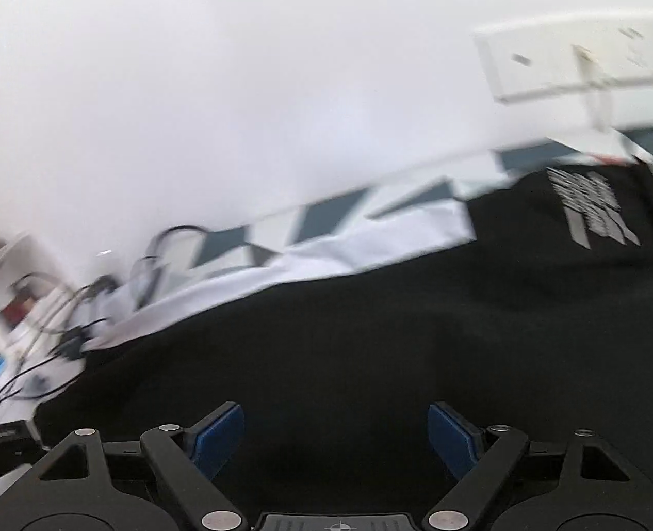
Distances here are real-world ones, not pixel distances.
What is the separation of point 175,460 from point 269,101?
1.537 feet

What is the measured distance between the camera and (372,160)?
0.487 m

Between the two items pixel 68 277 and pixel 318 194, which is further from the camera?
pixel 68 277

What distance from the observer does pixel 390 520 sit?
51 millimetres

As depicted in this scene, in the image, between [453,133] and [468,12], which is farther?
[453,133]

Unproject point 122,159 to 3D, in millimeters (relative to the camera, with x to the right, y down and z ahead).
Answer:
(-321, -176, 537)

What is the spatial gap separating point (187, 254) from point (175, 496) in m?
0.572

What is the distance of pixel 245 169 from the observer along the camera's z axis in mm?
531

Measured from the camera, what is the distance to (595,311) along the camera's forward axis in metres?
0.190

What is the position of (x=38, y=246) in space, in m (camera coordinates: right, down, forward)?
(-0.638, -0.063, 0.683)

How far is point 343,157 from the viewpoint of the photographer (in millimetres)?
493

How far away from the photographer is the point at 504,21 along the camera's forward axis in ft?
1.108

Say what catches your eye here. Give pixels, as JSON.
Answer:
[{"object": "pale printed logo", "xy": [591, 204]}, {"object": "black garment", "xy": [405, 328]}]

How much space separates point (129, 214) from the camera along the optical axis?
0.609m

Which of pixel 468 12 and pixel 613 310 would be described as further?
pixel 468 12

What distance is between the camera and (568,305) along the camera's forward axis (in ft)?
0.659

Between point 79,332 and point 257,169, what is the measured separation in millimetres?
413

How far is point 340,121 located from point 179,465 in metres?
0.456
